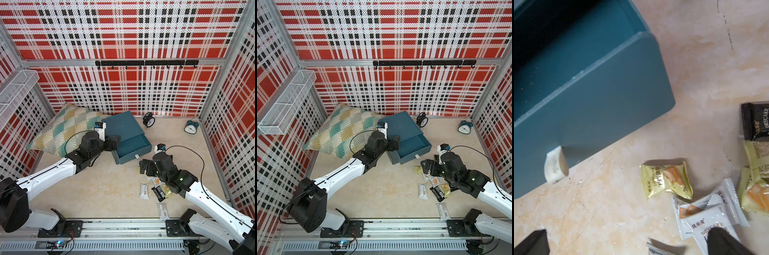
claw alignment to the open drawer at (564, 120) (centimeters) = left 4.0; up 5.2
side offset from the gripper to the small pale yellow packet at (668, 179) (centimeters) = right 6.0
side offset from the gripper to the cookies at (708, 214) (centimeters) = right 9.8
the open drawer at (564, 120) offset from the fingertips along pointing direction (centimeters) = 4.2
